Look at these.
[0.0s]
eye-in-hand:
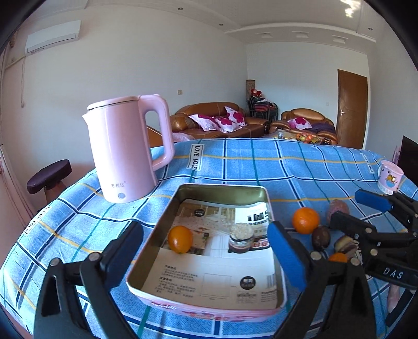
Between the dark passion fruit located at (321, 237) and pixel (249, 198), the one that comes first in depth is the dark passion fruit located at (321, 237).
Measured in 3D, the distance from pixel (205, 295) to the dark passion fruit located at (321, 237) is 17.1 cm.
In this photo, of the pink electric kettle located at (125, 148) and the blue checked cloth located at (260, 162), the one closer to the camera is the pink electric kettle.
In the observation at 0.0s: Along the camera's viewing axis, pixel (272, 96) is 363.7 cm out.
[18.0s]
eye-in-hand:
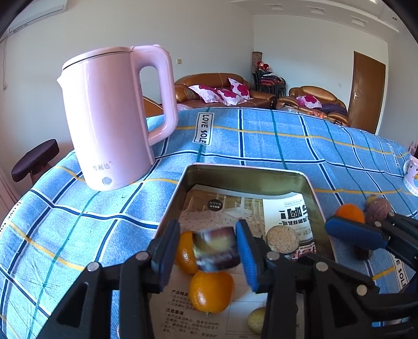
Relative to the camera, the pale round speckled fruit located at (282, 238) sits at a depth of 13.0 cm.
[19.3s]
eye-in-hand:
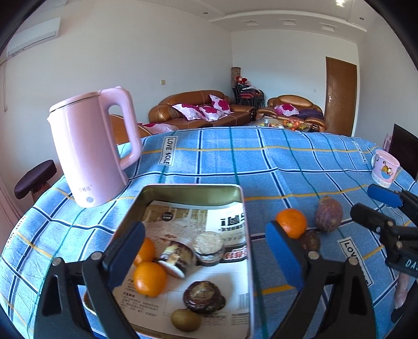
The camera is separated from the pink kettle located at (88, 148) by 23.0 cm.
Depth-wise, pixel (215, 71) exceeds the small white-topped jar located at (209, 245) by 304.9 cm.
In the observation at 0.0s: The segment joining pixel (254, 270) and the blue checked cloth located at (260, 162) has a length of 29.5 cm.
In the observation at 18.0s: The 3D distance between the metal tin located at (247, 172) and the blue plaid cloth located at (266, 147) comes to 13.9 cm.
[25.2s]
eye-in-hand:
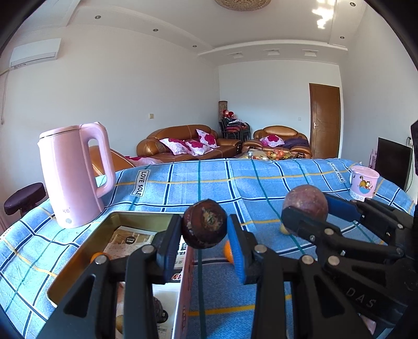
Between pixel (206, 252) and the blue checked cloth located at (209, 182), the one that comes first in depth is pixel (206, 252).
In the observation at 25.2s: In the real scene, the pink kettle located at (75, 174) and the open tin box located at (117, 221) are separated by 14.0 cm, point to point.
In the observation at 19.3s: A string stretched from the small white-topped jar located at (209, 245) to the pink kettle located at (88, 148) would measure 25.7 cm.
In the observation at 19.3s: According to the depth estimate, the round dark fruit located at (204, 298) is 11.6 cm from the camera.
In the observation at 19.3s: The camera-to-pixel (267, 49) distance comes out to 290.5 cm.
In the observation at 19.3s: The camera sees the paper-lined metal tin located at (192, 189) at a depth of 23.7 cm.
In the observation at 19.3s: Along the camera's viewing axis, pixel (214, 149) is 38.0 cm out.
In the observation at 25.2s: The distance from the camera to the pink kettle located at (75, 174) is 25.4 cm.
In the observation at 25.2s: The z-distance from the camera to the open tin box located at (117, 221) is 25.2 cm.
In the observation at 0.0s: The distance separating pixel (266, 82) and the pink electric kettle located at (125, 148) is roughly 457.6 cm.
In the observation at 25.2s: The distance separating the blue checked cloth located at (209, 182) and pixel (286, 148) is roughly 319.9 cm.
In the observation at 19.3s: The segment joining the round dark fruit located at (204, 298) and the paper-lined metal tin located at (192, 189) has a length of 15.4 cm.
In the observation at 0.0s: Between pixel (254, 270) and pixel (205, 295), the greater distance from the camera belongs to pixel (254, 270).
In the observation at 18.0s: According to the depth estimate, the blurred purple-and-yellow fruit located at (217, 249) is 9.7 cm from the camera.
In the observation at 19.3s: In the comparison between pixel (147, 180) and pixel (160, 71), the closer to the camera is pixel (147, 180).
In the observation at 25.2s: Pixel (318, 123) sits 320.5 cm from the camera.
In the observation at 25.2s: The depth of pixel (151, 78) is 236.4 cm.
